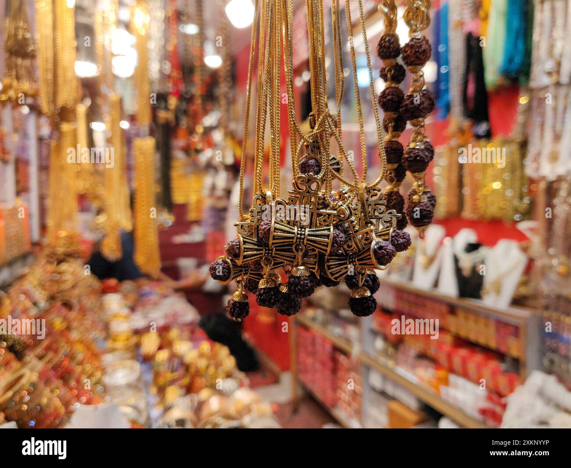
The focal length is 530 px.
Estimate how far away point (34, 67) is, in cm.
154.3
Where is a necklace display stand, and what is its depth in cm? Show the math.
Pixel: (450, 262)
Edges: (442, 294), (464, 228)
Apparent span = sqrt((464 - 442)^2 + (294 - 228)^2) = 70 px
Real span ≈ 21.9 cm
Distance from the camera = focal length * real span / apparent span = 530 * 21.9 / 70 = 165.8 cm
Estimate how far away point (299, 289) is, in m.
0.904
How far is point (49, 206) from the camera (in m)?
1.894
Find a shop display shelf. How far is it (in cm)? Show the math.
Pixel: (394, 376)
Edges: (295, 317), (485, 427)
Apparent span = sqrt((485 - 295)^2 + (427 - 317)^2) = 220 px
Real span ≈ 76.6 cm
Distance from the camera = focal length * real span / apparent span = 530 * 76.6 / 220 = 184.5 cm
